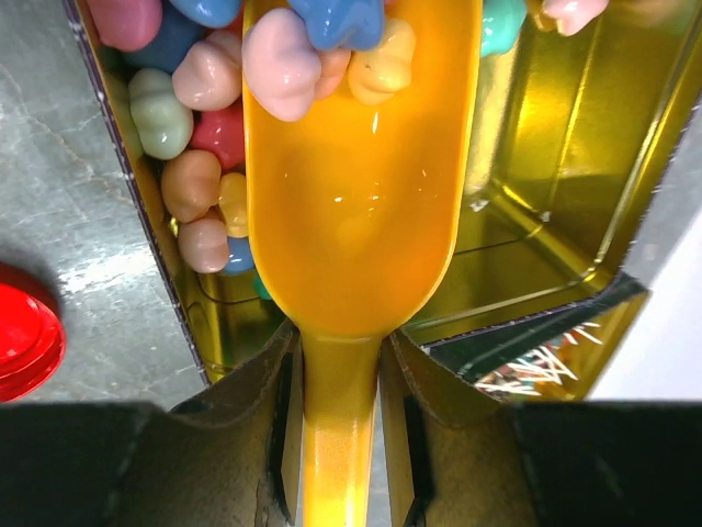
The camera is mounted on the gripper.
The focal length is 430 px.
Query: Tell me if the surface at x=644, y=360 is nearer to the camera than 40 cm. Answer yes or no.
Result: No
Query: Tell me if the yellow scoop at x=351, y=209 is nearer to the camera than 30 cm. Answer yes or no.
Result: Yes
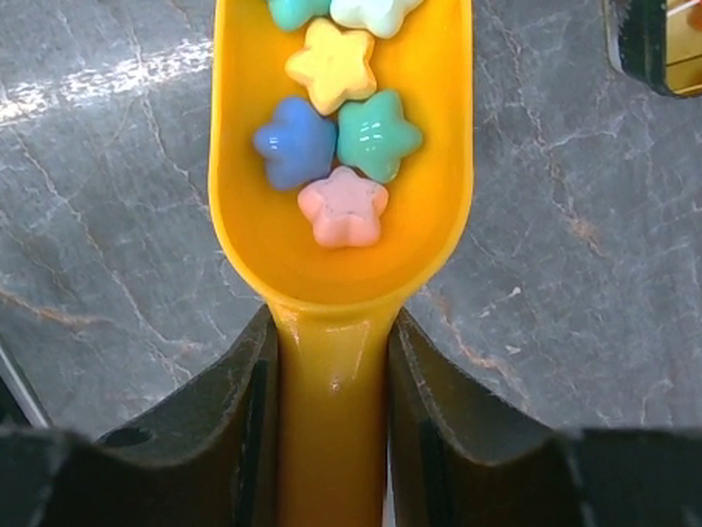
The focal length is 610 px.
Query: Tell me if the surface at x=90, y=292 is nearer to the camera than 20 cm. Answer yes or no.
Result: No
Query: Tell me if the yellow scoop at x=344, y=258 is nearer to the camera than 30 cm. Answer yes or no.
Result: Yes
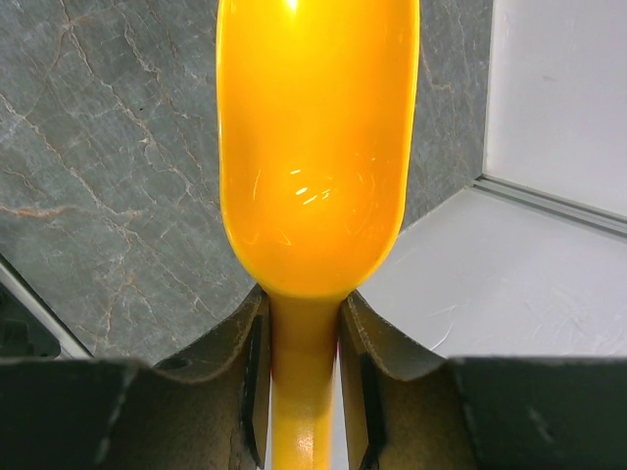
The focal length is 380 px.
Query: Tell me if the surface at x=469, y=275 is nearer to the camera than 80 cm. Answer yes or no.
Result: Yes
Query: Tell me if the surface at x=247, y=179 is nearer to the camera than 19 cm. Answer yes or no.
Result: Yes
